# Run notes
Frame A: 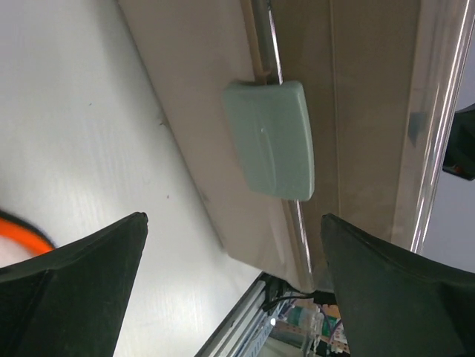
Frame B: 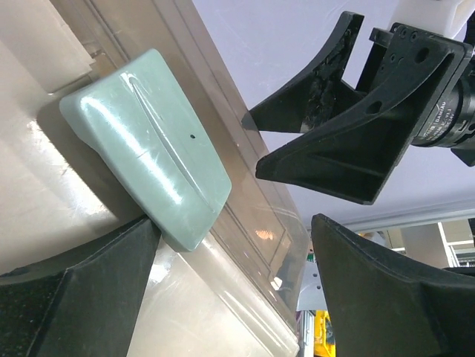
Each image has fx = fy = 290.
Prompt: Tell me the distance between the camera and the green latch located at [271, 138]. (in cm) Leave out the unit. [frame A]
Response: 19.7

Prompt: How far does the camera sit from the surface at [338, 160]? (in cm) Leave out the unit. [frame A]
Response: 23.1

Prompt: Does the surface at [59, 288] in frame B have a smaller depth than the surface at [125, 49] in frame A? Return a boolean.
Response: true

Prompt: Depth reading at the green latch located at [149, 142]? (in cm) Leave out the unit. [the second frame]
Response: 12.1

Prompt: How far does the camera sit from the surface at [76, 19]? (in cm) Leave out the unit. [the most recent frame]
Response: 12.8

